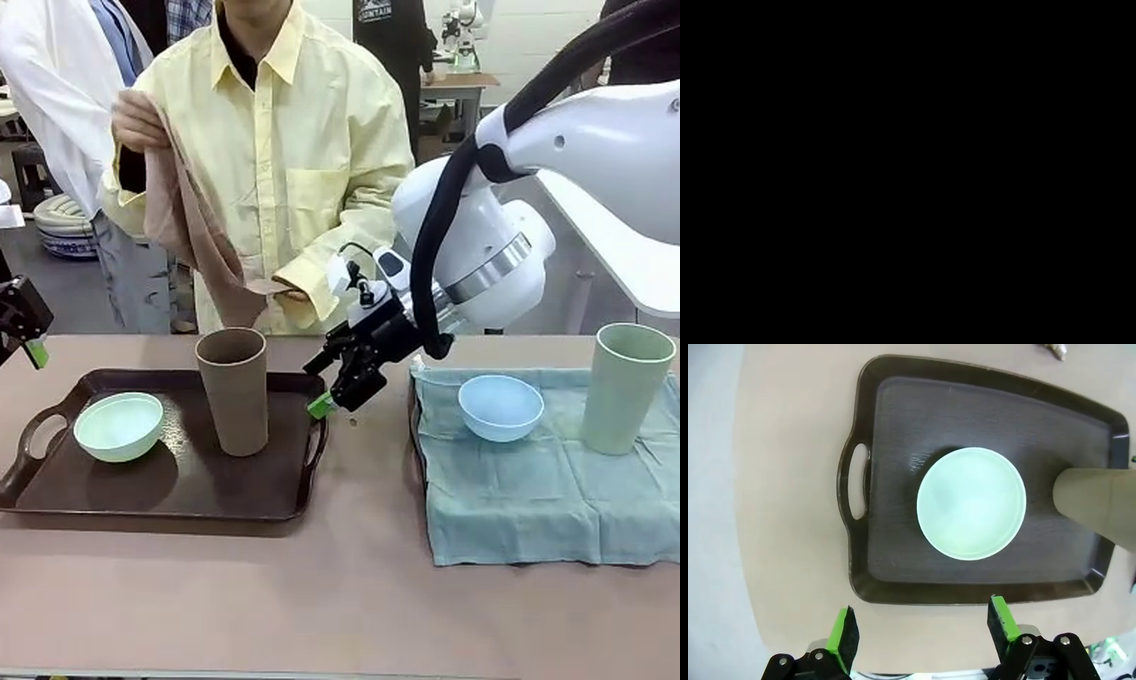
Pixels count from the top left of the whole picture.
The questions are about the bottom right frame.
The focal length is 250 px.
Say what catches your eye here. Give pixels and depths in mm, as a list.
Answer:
- bowl [971,512]: 297 mm

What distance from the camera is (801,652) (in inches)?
13.31

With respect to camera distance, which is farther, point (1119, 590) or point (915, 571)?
point (1119, 590)

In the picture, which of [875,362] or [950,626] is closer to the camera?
[875,362]

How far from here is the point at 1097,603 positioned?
1.392 ft

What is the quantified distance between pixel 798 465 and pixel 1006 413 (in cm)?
26.6

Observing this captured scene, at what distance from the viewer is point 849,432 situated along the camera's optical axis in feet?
0.900

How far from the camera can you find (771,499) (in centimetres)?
27.9

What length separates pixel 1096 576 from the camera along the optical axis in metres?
0.364

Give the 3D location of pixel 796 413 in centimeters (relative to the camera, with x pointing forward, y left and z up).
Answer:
(25.9, 13.0, 12.1)

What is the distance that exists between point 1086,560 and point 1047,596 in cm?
11.5

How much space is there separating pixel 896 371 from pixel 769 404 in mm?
157

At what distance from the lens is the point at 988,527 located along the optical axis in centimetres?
29.8

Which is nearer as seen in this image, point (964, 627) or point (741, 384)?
point (741, 384)

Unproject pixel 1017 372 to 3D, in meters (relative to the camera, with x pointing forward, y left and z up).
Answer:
(0.282, -0.147, 0.194)

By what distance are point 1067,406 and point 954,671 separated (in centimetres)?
47.7

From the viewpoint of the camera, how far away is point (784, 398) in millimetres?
252

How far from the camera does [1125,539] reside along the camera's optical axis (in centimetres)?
18.4
